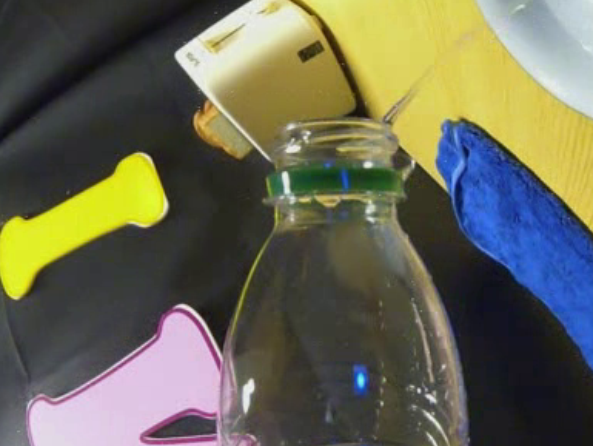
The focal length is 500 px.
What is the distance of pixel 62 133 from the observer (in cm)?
84.0

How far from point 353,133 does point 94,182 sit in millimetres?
704

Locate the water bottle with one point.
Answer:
(344, 406)

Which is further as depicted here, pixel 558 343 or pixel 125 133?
pixel 125 133

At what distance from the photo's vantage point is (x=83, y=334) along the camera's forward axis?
0.571 meters

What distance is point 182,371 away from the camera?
0.498 meters

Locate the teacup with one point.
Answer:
(578, 16)

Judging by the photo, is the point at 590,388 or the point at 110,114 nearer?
the point at 590,388

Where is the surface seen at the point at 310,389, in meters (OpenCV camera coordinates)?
(0.002, 0.036, 0.090)

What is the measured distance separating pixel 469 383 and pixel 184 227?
1.304 feet

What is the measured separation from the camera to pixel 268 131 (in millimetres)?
615

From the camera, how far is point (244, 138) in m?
0.639

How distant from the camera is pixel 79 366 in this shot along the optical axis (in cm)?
54.4

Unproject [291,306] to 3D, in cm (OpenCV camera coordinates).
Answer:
(-0.1, 1.8, 9.7)

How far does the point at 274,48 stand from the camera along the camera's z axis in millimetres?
519

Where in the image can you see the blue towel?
[589, 293]

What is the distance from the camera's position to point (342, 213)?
0.101m

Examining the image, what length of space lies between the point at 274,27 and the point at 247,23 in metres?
0.035

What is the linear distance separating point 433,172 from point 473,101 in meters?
0.215

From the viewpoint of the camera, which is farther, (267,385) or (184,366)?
(184,366)
